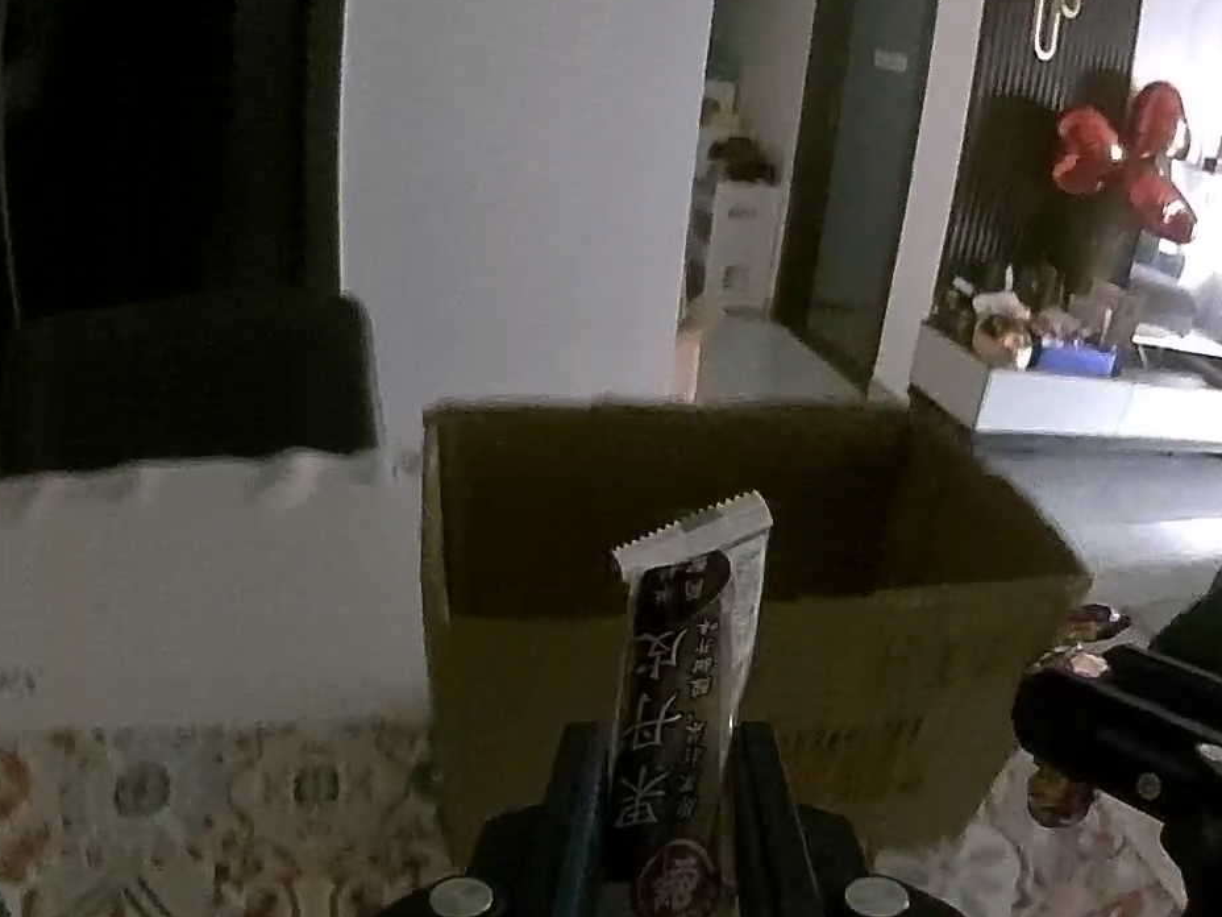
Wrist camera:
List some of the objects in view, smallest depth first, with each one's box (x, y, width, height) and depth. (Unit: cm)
- brown cardboard box: [421, 403, 667, 455]; 34.6 cm
- black chair: [4, 292, 373, 182]; 59.3 cm
- red balloon: [1126, 169, 70, 75]; 201.9 cm
- red balloon: [1052, 105, 75, 90]; 208.2 cm
- red balloon: [1126, 82, 58, 76]; 208.9 cm

